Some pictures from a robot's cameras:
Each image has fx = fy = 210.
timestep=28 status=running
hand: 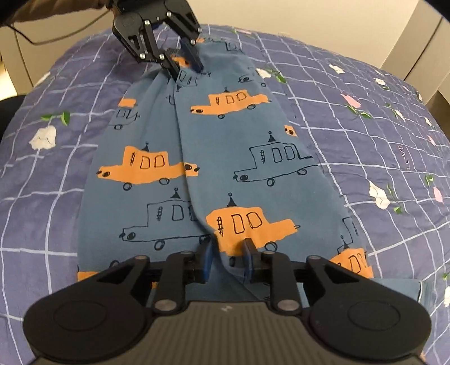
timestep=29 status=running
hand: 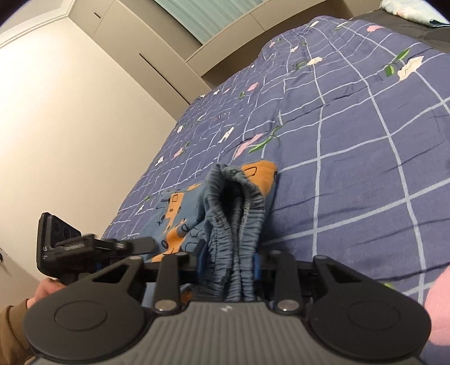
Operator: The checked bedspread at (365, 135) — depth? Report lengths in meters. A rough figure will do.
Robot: 0.14 meters
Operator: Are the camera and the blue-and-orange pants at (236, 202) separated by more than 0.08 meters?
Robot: yes
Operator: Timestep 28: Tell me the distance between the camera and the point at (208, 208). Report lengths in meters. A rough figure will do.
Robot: 0.17 meters
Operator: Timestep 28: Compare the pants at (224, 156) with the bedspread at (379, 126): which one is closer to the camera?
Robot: the pants
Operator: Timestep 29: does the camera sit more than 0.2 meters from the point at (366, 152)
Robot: no
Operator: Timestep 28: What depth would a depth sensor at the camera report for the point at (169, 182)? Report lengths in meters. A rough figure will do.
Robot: 0.20 meters
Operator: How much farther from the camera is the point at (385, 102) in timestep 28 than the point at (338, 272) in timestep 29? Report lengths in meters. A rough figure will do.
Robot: 0.34 meters
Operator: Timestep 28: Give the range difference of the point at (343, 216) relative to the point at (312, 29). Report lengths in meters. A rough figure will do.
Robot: -0.80 meters
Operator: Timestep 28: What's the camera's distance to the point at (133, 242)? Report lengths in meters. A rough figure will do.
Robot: 0.15 meters
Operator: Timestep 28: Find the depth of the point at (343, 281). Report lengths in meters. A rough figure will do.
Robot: 0.07 meters
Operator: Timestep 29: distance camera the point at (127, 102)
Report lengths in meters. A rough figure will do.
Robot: 1.63 meters
